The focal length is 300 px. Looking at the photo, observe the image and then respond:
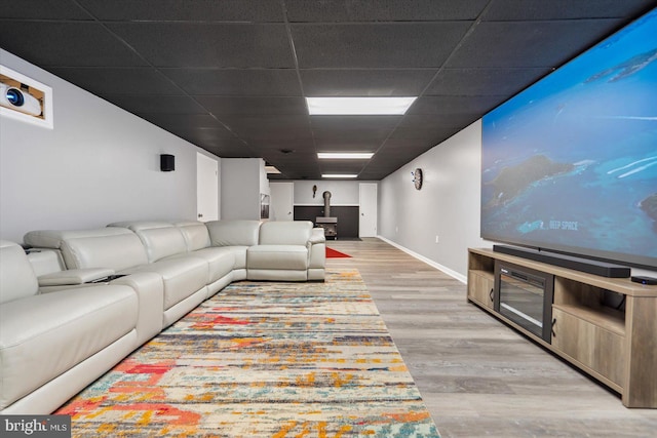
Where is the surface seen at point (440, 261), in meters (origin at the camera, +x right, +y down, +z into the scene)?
(1.99, 0.74, 5.37)

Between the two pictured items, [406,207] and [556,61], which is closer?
[556,61]

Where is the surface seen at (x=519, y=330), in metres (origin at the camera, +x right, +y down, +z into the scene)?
(1.61, 0.94, 2.55)

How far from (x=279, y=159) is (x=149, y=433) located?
6.43 meters

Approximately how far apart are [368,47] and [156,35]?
1.53 m

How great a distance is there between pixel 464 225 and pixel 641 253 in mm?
2580

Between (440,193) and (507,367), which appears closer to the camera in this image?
(507,367)

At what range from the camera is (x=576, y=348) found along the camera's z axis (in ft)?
6.38

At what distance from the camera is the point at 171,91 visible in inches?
126

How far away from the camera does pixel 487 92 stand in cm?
311

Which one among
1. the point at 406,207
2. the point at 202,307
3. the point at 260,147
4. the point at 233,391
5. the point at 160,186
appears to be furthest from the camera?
the point at 406,207

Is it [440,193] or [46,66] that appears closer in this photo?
[46,66]

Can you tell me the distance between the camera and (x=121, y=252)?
9.41 feet

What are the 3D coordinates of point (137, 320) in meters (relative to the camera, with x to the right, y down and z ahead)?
(-1.32, 0.70, 2.09)

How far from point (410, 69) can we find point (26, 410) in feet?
10.5

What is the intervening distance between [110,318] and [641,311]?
2898 millimetres

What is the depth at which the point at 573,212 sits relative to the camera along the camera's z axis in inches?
91.0

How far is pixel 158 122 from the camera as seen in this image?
435cm

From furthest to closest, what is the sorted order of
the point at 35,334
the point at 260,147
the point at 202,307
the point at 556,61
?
the point at 260,147 > the point at 202,307 > the point at 556,61 > the point at 35,334

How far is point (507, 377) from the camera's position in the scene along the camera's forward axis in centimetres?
191

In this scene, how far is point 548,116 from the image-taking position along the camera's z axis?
261cm

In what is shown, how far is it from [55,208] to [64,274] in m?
1.13

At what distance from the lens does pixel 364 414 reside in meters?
1.54
